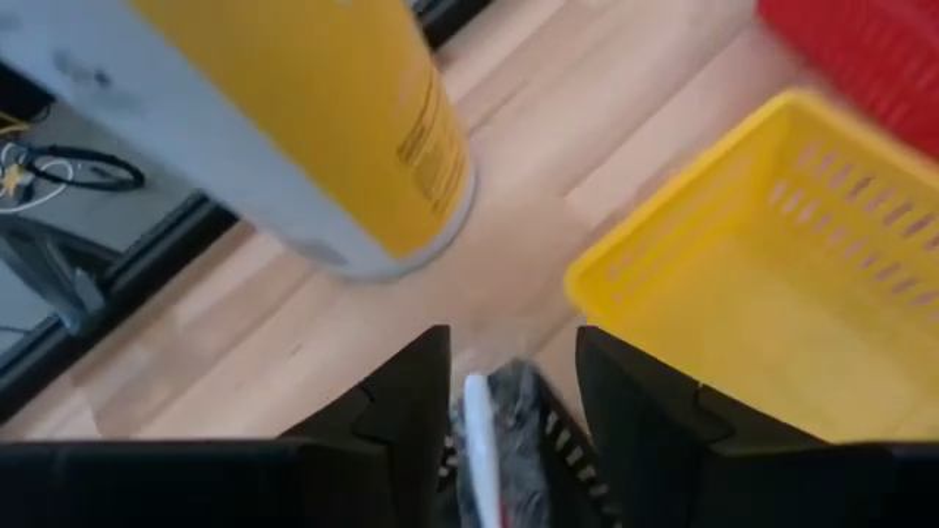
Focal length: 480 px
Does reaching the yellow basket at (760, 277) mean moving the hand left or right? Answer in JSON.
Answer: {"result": "right"}
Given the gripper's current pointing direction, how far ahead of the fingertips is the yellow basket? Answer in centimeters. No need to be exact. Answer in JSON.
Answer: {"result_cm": 9}
